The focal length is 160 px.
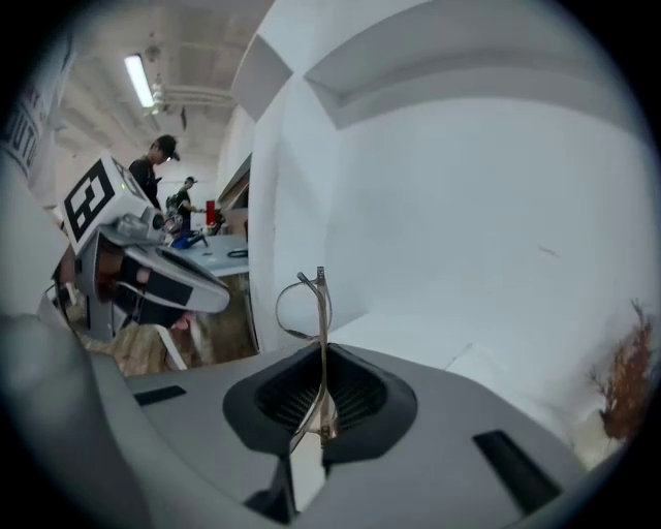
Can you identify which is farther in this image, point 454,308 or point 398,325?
point 398,325

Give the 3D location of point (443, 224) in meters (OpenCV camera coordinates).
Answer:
(0.228, -0.079, 0.267)

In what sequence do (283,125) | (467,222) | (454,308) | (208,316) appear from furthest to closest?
(208,316) > (283,125) > (454,308) > (467,222)

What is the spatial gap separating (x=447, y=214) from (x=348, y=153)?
13.38 inches

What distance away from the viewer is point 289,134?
360mm

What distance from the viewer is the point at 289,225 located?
451 mm

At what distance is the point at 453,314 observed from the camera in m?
0.267

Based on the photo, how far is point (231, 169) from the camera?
4.781 feet

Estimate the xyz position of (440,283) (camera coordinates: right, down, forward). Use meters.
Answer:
(0.233, 0.040, 0.286)

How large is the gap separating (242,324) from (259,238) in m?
1.345

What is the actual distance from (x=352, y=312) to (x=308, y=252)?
0.249 m

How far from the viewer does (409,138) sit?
277 millimetres

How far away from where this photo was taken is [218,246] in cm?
105.2

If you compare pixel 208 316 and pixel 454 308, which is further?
pixel 208 316

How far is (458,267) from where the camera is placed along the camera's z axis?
0.839ft

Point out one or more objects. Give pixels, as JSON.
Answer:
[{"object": "glasses", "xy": [311, 301]}]

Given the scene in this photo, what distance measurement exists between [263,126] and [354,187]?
46.8 cm

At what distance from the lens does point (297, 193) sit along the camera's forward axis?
43.6 centimetres
